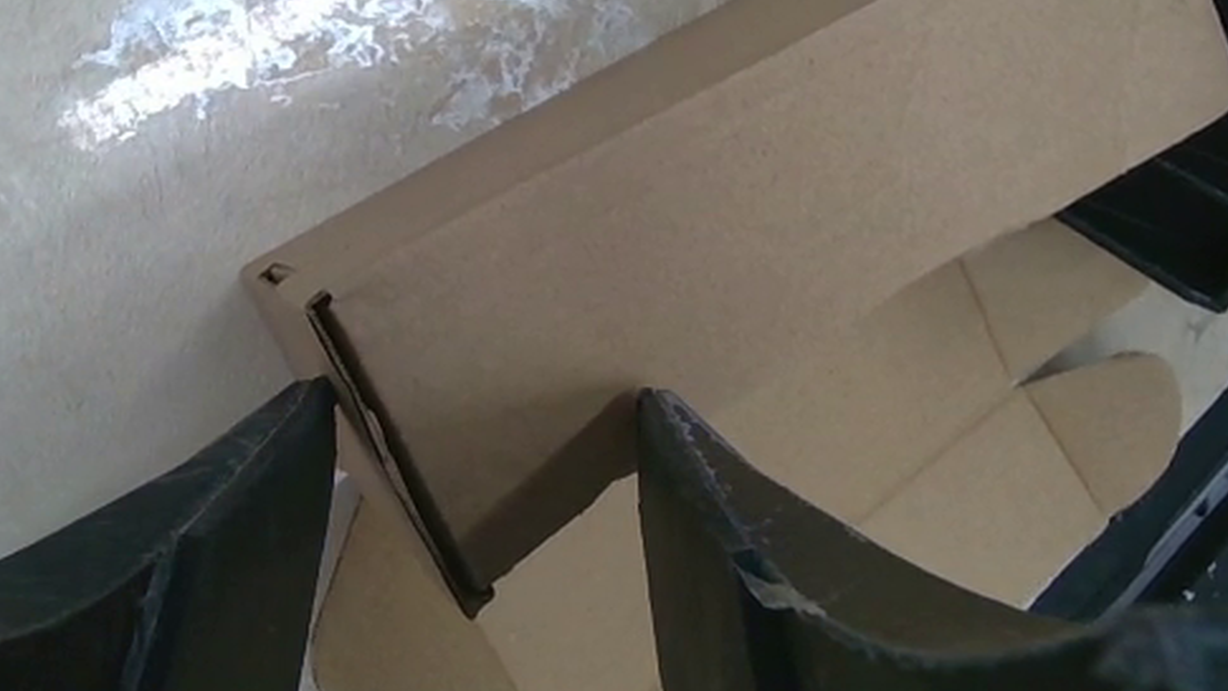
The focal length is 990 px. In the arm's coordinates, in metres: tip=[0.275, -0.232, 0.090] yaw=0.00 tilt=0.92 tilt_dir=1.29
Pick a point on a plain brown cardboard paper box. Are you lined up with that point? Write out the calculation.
Plain brown cardboard paper box: at (953, 74)
Going straight down, the gripper lands at: (483, 403)
Error right in the image: about 0.081 m
Error up in the image: about 0.054 m
Image right, in the arm's axes = (cos(yaw), sin(yaw)) = (cos(0.00), sin(0.00)) = (1.000, 0.000)
Image up, in the arm's axes = (-sin(yaw), cos(yaw)) = (0.000, 1.000)
Move = error right * image right + error up * image up = 0.081 * (1.000, 0.000) + 0.054 * (0.000, 1.000) = (0.081, 0.054) m
Goal = tip + move = (0.275, -0.232) + (0.081, 0.054) = (0.356, -0.178) m
Distance to move = sqrt(0.081^2 + 0.054^2) = 0.097 m
Lined up (within 0.02 m)? 0.097 >= 0.02, so no
